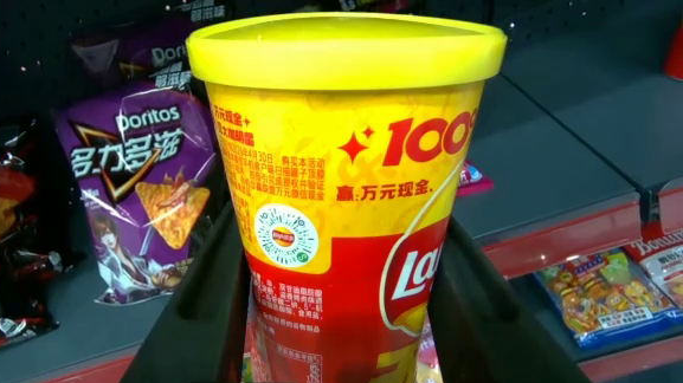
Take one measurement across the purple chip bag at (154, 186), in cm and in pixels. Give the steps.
True size: about 12.8 cm
Edge pixels: (84, 203), (206, 175)
Size in the image = sqrt((206 - 84)^2 + (203 - 175)^2) = 125 px
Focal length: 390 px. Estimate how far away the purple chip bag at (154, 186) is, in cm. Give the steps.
Depth = focal length * true size / size in the image = 390 * 12.8 / 125 = 39.9 cm
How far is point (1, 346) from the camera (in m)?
0.460
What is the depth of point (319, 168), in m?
0.067
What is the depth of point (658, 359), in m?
0.647
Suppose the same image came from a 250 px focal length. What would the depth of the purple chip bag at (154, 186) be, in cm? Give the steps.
Depth = focal length * true size / size in the image = 250 * 12.8 / 125 = 25.6 cm
